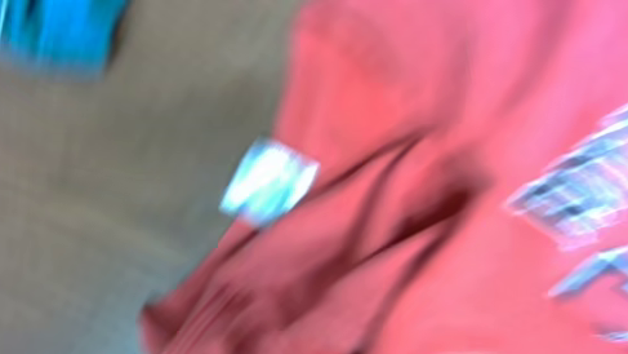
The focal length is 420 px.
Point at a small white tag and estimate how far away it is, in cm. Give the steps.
Position in the image: (272, 180)
Edges: (251, 221), (289, 149)
Span in pixels = sqrt((289 - 251)^2 + (221 - 149)^2) = 81 px
Physical span: about 4.2 cm
Distance from the camera = focal length * physical span / span in pixels = 420 * 4.2 / 81 = 21.8 cm
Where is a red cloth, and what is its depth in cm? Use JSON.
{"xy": [324, 323], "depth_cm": 22.6}
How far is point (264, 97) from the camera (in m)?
0.208
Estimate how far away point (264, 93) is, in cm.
20.7
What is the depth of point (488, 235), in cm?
21.7
